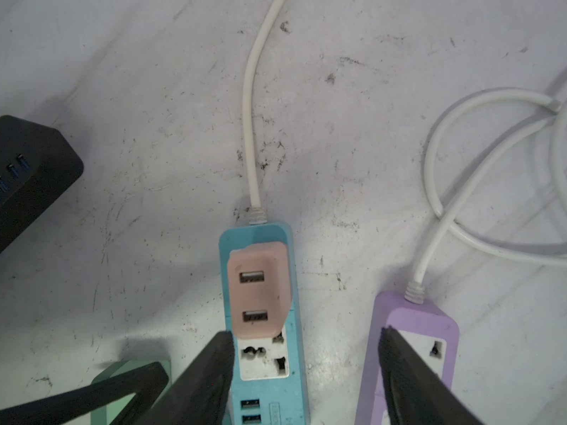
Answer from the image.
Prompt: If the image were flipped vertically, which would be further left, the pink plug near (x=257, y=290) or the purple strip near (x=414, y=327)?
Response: the pink plug

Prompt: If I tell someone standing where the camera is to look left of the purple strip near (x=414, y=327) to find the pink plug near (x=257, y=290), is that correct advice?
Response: yes

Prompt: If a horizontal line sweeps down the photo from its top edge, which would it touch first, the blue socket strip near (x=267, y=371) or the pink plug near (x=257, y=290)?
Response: the pink plug

